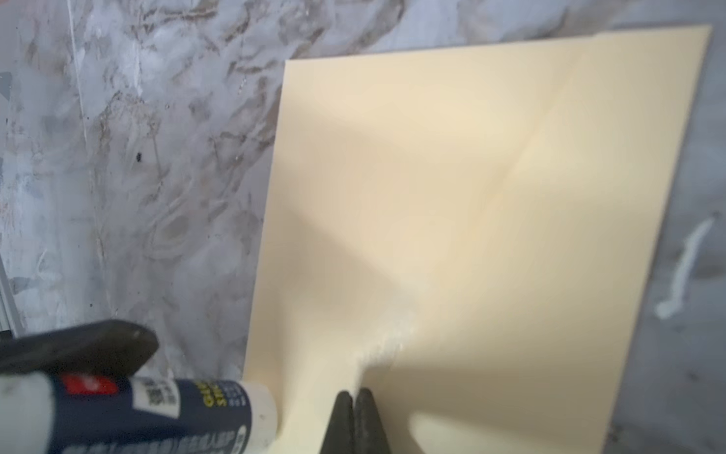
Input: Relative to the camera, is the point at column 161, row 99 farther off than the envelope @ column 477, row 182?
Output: Yes
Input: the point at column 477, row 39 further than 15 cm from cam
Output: No
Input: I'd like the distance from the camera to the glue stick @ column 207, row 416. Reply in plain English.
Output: 9.1 cm or so.
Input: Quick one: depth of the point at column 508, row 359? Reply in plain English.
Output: It's 7.8 cm away.
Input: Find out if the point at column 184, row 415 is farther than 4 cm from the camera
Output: Yes
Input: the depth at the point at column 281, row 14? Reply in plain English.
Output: It's roughly 12.2 cm from the lens.
